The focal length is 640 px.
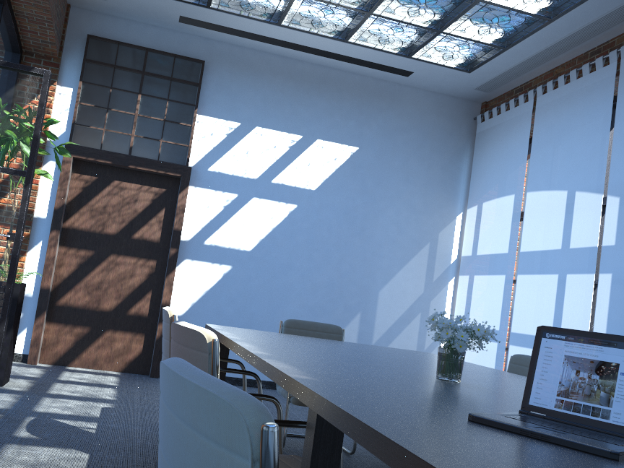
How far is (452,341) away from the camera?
2.80 metres

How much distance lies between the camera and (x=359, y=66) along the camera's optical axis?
7844 millimetres

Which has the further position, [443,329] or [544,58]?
[544,58]

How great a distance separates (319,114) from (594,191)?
3.36 m

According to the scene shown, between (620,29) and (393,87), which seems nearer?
(620,29)

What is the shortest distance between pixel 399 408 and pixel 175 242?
230 inches

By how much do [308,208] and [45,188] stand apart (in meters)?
3.02

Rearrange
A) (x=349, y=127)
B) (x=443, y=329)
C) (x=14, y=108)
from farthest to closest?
(x=349, y=127) → (x=14, y=108) → (x=443, y=329)

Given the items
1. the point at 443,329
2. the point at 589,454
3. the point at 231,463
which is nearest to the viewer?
the point at 231,463

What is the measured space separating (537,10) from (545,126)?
1.37 meters

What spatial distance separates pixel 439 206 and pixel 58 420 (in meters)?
5.41

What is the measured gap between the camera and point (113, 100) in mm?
7240

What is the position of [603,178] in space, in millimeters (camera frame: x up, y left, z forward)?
(508, -2655, 5907)

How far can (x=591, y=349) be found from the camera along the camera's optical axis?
180cm

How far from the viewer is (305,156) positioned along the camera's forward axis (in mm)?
7853

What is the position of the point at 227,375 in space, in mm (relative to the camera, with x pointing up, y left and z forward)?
(-1658, 983, 7414)

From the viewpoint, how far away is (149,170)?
7253 millimetres

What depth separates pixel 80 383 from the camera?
6084mm

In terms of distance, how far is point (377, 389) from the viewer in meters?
2.10

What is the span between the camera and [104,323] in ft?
23.4

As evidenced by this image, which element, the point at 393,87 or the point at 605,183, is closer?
the point at 605,183

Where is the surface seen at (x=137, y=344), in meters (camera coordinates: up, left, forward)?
(-1.26, 1.99, 7.22)

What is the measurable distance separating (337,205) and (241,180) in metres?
1.23
